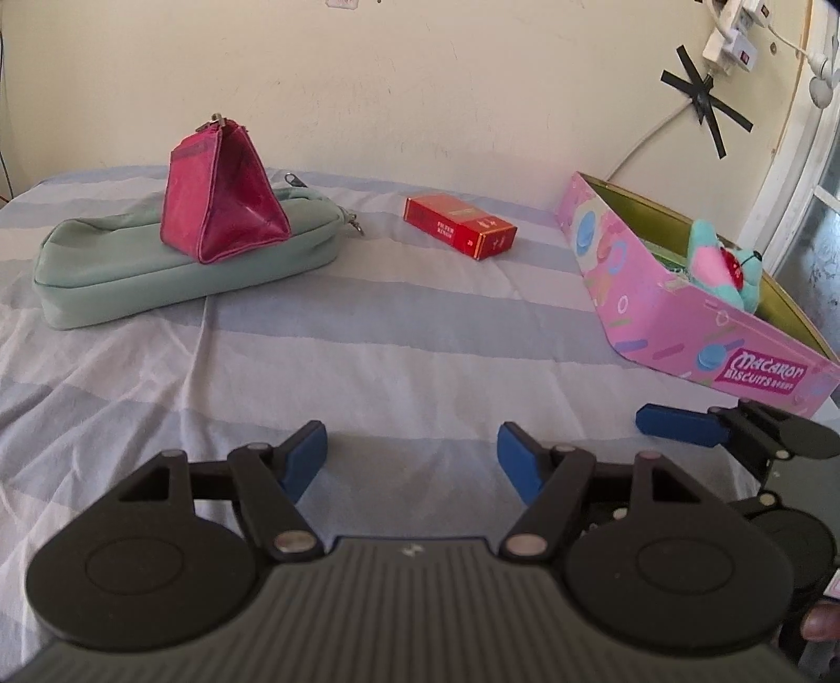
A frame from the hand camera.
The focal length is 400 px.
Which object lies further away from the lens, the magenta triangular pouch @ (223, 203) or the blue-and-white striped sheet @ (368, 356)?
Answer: The blue-and-white striped sheet
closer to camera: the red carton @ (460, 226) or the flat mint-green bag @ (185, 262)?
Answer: The flat mint-green bag
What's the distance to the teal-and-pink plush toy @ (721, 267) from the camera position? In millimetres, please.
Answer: About 258 millimetres
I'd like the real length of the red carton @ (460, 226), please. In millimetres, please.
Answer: About 100 millimetres
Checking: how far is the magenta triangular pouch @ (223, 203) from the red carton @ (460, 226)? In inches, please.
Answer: About 7.6 inches
